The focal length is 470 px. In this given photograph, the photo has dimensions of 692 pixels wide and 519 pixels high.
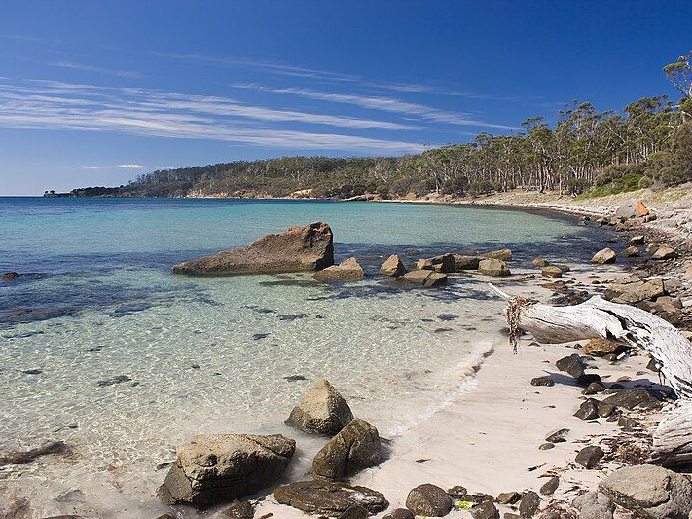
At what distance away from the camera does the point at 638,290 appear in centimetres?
1463

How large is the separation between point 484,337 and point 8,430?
9.75 meters

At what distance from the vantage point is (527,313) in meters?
8.72

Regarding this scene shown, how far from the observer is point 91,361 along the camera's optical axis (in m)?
9.79

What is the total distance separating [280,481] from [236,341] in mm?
5930

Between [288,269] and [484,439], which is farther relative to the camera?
[288,269]

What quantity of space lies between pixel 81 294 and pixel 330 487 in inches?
559

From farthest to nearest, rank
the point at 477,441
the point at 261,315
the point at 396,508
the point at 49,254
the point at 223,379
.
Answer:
the point at 49,254, the point at 261,315, the point at 223,379, the point at 477,441, the point at 396,508

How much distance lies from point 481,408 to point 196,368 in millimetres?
5532

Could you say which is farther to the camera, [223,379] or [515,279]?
[515,279]

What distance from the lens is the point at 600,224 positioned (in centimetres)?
4450

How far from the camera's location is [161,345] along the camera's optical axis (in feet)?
36.0

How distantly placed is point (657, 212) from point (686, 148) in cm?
1461

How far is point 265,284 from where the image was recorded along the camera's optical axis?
18.5 m

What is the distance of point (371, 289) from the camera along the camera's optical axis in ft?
57.7

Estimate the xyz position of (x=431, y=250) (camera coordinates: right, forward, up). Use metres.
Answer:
(5.26, 29.26, 0.53)

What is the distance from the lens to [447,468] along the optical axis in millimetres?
5856

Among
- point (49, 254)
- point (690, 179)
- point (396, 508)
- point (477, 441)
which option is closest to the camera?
point (396, 508)

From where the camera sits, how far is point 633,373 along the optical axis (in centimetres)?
873

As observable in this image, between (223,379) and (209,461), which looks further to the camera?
(223,379)

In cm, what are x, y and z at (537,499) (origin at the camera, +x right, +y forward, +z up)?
(190, 474, -238)

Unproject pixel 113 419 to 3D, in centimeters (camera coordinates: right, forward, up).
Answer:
(-363, 734, -249)

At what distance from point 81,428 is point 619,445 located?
290 inches
